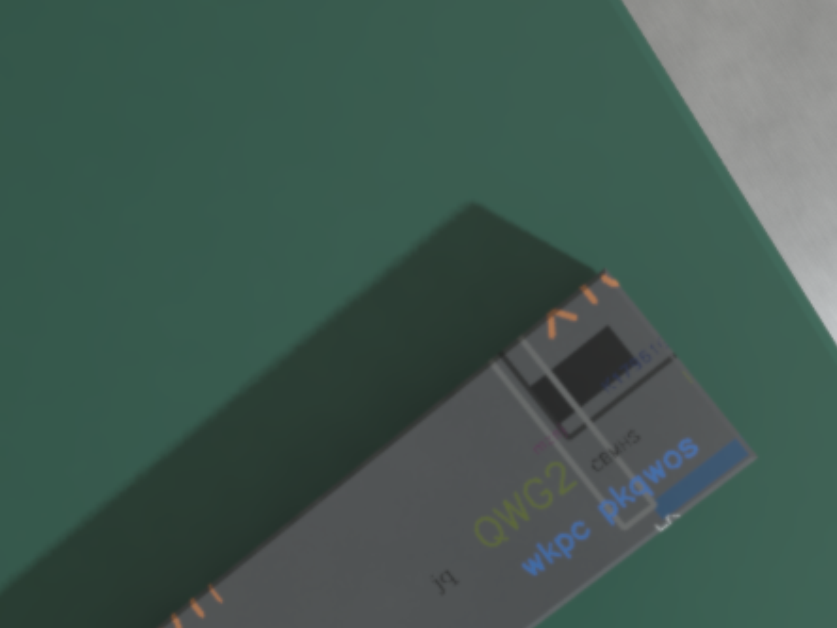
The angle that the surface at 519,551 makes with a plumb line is 90°.
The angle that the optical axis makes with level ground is 83°.
